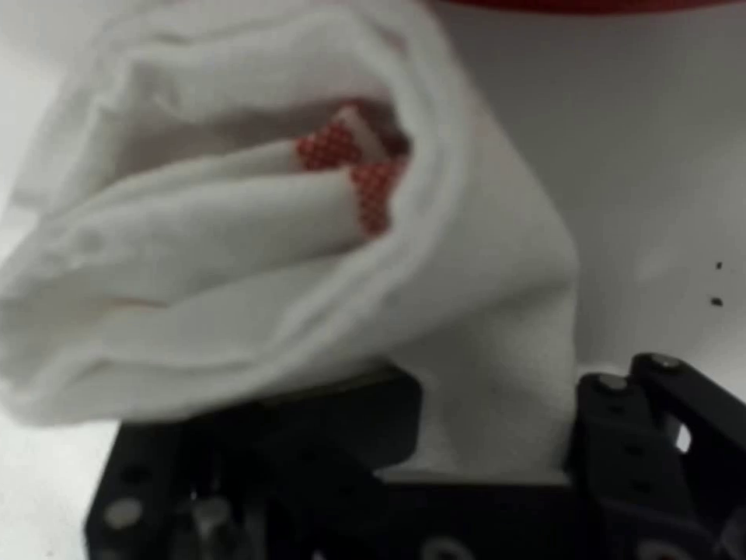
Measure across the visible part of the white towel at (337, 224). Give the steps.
Actual size ≈ 13.5 cm
Edges: (21, 190), (573, 250)
Size in pixels = √((573 - 21)² + (250 - 190)²) = 555 px
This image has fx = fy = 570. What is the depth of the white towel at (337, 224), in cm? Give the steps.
Distance from the camera = focal length × actual size / size in pixels = 570 × 13.5 / 555 = 13.9 cm
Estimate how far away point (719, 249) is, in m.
0.139
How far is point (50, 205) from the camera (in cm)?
14.0
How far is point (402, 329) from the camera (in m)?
0.128
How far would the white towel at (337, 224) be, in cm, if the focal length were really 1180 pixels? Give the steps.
Distance from the camera = focal length × actual size / size in pixels = 1180 × 13.5 / 555 = 28.7 cm
